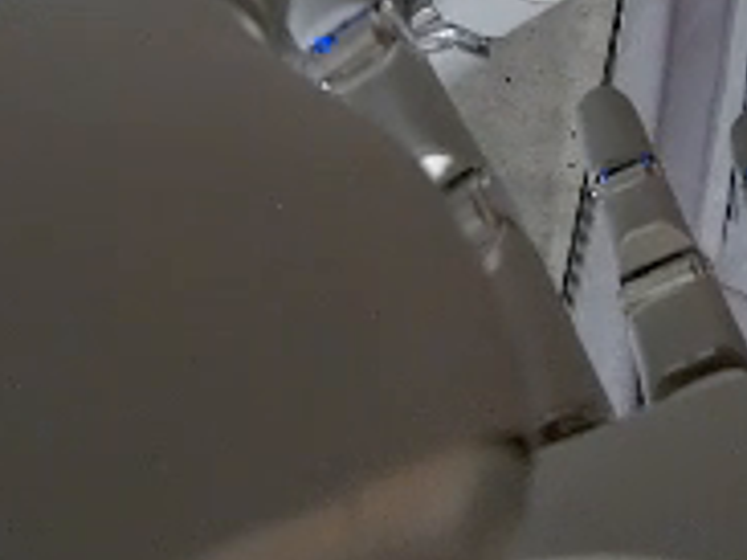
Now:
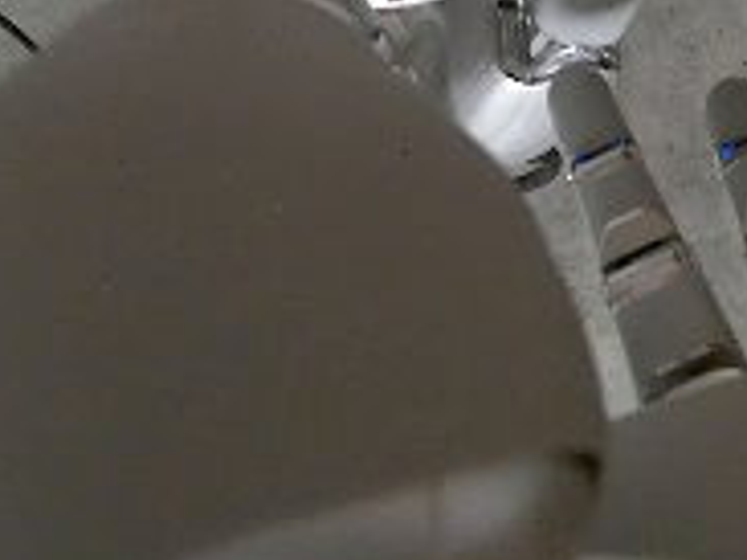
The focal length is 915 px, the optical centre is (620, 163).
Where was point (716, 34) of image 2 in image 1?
[534, 74]
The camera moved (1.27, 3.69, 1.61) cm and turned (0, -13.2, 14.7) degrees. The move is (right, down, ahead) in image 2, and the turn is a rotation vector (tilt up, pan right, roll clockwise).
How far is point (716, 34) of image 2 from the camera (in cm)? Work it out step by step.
Match in image 1: (534, 74)
Lens distortion: small, but non-square pixels can throw off triangulation
Depth ≈ 103.2 cm
